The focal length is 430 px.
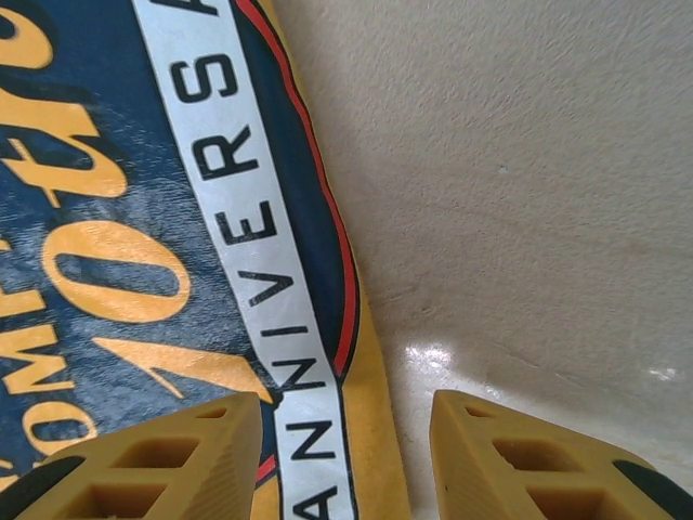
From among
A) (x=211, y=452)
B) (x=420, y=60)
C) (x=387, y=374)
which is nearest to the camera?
(x=211, y=452)

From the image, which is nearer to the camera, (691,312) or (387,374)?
(691,312)

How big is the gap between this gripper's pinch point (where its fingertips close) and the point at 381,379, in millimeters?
15

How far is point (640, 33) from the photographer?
0.242 ft

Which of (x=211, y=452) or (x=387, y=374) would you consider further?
(x=387, y=374)

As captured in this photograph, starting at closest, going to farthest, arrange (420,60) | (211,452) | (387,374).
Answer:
(211,452) < (420,60) < (387,374)

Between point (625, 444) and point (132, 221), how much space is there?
0.120 meters

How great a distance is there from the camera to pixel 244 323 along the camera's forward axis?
10.0 centimetres

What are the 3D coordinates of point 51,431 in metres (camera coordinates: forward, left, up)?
(0.115, 0.080, -0.047)

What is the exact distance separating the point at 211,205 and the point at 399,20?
55 millimetres

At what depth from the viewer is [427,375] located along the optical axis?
10.7 cm

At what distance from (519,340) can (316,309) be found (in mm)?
46

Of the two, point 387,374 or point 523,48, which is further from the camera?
point 387,374

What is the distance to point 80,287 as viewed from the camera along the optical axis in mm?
102

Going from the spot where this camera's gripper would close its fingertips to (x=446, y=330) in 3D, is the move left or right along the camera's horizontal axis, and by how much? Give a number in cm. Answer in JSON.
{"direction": "right", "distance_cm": 2.4}

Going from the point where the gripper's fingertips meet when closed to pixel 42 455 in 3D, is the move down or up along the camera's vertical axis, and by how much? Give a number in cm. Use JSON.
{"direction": "down", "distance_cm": 2.2}

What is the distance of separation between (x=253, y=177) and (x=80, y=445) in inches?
2.24

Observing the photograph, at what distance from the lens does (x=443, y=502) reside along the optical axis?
86 millimetres

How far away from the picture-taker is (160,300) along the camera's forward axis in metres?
0.101

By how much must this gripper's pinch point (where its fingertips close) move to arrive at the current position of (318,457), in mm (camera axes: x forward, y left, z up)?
(13, 7, -16)

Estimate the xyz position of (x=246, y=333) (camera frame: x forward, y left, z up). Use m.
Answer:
(0.100, 0.023, -0.018)

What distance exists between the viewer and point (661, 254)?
0.268 ft

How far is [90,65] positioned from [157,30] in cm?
1.6

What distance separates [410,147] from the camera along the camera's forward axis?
93 millimetres

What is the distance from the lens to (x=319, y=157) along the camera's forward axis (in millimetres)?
96

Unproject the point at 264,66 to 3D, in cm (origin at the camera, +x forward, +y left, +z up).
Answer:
(8.5, 1.6, 3.8)

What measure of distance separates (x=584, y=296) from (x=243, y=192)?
7.5 cm
